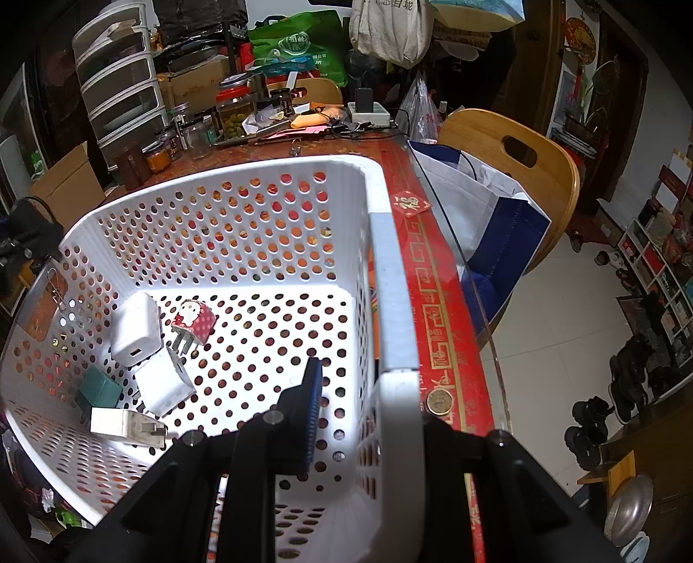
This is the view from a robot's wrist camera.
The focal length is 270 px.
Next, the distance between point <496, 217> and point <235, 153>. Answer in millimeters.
The segment joining point <496, 217> and point <235, 153> has a length of 568 millimeters.
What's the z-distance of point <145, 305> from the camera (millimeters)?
The distance between the lens and point <145, 305> is 198 millimeters.
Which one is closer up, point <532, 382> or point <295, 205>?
Between point <532, 382> and point <295, 205>, the one more in the foreground is point <295, 205>.
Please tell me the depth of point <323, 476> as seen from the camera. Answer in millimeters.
From the lens, point <323, 476> is about 144 millimeters away.
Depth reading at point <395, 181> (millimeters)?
The camera depth at point <395, 181> is 384 millimeters.
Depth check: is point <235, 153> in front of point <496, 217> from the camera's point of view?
no
